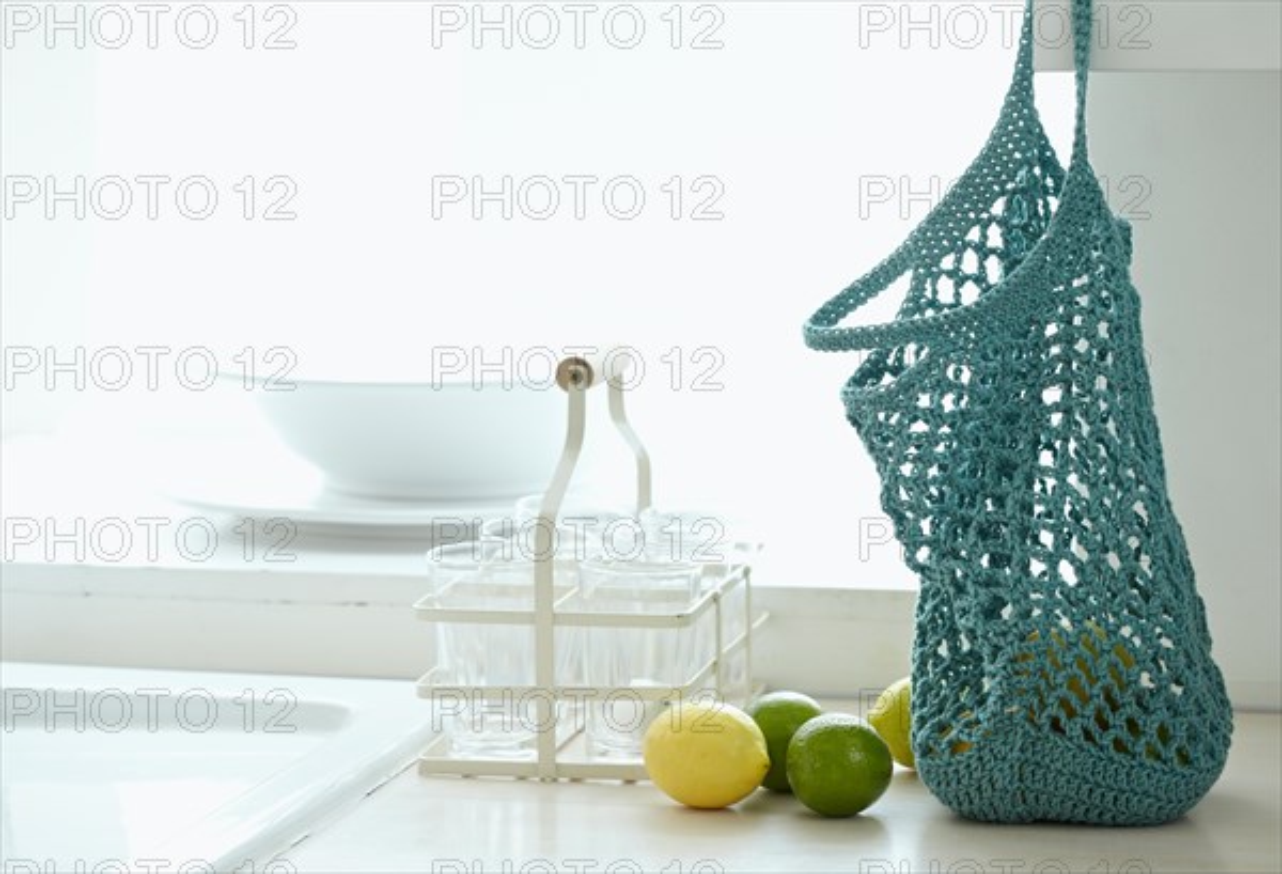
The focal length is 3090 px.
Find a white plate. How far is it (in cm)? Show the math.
Location: (315, 501)
Edge pixels: (161, 479), (511, 509)
Size in the image = sqrt((511 - 161)^2 + (509 - 479)^2) = 351 px
Physical size ≈ 25.8 cm
Distance = focal length * physical size / size in the image = 3090 * 25.8 / 351 = 227.1 cm
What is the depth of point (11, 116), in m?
2.703
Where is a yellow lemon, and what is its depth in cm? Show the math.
Location: (706, 753)
Edge pixels: (642, 742), (768, 766)
Size in the image = sqrt((768 - 642)^2 + (766 - 742)^2) = 128 px
Physical size ≈ 7.4 cm
Distance = focal length * physical size / size in the image = 3090 * 7.4 / 128 = 178.6 cm
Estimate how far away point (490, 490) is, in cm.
229.2
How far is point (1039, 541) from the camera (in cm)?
171.2
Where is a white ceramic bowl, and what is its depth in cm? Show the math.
Location: (421, 437)
Edge pixels: (272, 424), (560, 445)
Size in the image = sqrt((560 - 272)^2 + (445 - 424)^2) = 289 px
Physical size ≈ 21.2 cm
Distance = focal length * physical size / size in the image = 3090 * 21.2 / 289 = 226.7 cm
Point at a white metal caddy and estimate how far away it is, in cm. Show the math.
Location: (560, 618)
Edge pixels: (539, 776), (629, 353)
Size in the image = sqrt((629 - 539)^2 + (776 - 353)^2) = 432 px
Physical size ≈ 26.2 cm
Distance = focal length * physical size / size in the image = 3090 * 26.2 / 432 = 187.4 cm
